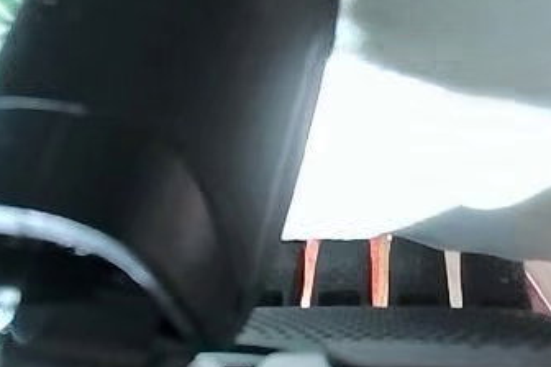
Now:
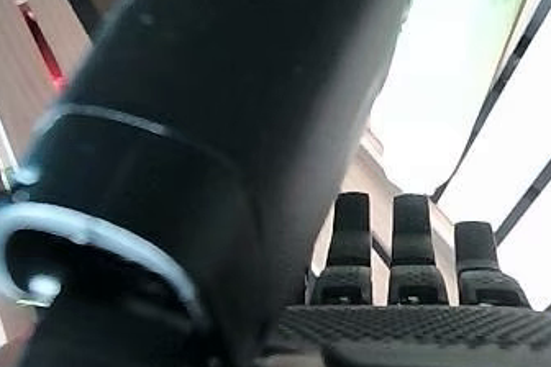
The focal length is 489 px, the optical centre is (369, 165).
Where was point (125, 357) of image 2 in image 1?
on the gripper
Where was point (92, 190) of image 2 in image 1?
on the gripper
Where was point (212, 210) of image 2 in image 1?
on the gripper
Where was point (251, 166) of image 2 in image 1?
on the gripper
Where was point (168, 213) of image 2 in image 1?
on the gripper
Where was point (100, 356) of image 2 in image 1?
on the gripper
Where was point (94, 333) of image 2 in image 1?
on the gripper
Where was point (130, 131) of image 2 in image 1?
on the gripper
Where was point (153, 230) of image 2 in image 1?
on the gripper
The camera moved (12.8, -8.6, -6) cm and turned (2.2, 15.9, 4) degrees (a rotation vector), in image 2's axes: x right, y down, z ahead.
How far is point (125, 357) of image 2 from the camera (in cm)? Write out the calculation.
Same point in image 1: it moves with the camera, so can't triangulate
Estimated depth ≈ 5.0 cm
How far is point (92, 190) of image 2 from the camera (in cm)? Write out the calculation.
Same point in image 1: it moves with the camera, so can't triangulate
Estimated depth ≈ 5.1 cm
